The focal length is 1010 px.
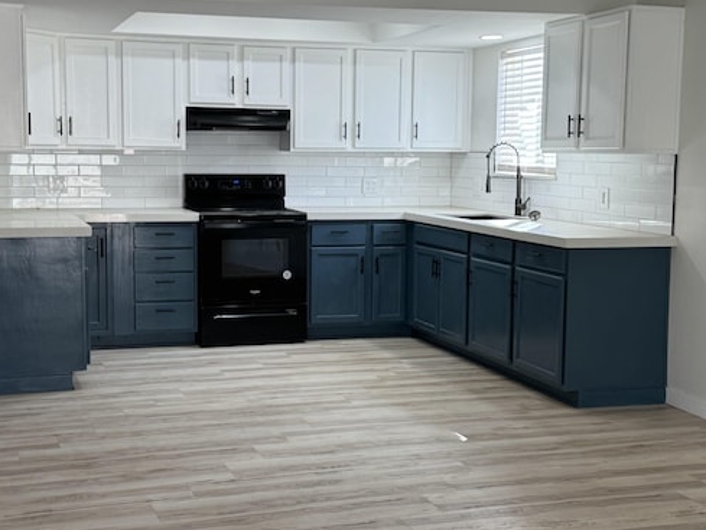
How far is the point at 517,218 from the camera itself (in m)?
6.91

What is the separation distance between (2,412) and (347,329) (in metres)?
2.89

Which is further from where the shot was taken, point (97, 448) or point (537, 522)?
point (97, 448)

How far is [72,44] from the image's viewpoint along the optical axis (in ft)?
22.4

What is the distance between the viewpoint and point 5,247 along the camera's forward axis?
5.49 metres

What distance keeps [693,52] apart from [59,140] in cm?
410

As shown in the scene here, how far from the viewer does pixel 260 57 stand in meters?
7.28

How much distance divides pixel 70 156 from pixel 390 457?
12.5ft

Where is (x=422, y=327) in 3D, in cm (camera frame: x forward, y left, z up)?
(723, -50, -44)

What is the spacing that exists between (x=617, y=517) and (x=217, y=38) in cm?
458

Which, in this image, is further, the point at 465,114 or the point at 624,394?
the point at 465,114

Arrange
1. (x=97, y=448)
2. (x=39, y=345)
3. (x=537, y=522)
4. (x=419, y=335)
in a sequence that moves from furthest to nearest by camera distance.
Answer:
1. (x=419, y=335)
2. (x=39, y=345)
3. (x=97, y=448)
4. (x=537, y=522)

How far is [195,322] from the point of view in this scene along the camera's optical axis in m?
7.01

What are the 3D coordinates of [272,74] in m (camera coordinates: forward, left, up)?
(7.32, 0.59, 1.39)

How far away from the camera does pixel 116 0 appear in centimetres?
529

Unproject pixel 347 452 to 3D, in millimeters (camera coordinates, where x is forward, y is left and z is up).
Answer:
(4636, 27, -865)

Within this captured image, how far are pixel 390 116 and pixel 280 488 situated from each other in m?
4.15

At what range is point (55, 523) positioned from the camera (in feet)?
12.1

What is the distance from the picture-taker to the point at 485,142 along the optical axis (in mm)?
7606

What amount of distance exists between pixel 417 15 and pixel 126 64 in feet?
7.56

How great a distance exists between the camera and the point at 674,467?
4498 mm

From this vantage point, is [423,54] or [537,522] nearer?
[537,522]

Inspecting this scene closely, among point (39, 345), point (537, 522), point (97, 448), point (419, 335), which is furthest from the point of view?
point (419, 335)
